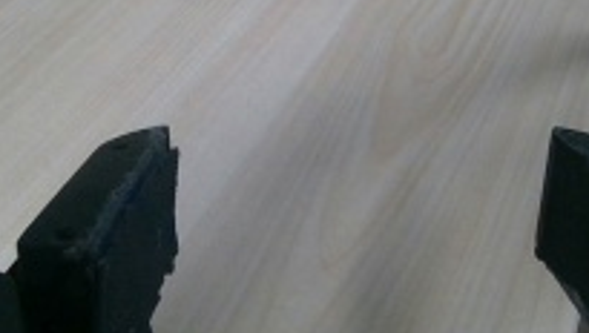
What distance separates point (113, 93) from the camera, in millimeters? From the lens, point (113, 93) is about 210 mm away.
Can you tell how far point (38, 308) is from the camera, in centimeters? In this image, the depth of point (38, 308) is roughly 7.1 cm.
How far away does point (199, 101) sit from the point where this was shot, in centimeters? From where the picture was taken, point (199, 101) is about 21.0 cm away.
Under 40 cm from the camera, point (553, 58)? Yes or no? Yes
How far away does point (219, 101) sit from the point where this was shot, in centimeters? Point (219, 101) lies at roughly 21.0 cm from the camera.
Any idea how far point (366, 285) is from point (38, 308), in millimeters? Going straight from point (366, 285) to point (38, 308) covers 115 mm.
